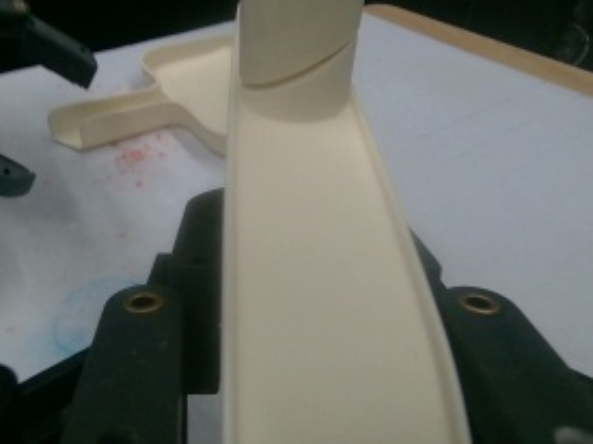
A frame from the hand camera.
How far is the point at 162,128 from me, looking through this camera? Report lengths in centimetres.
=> 32.3 centimetres
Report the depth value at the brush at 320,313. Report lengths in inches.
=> 2.8 inches
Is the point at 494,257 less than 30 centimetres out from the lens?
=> Yes
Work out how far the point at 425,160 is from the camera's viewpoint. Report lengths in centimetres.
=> 30.9 centimetres
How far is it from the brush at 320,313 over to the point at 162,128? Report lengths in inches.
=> 11.1 inches
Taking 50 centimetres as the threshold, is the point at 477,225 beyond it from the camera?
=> No
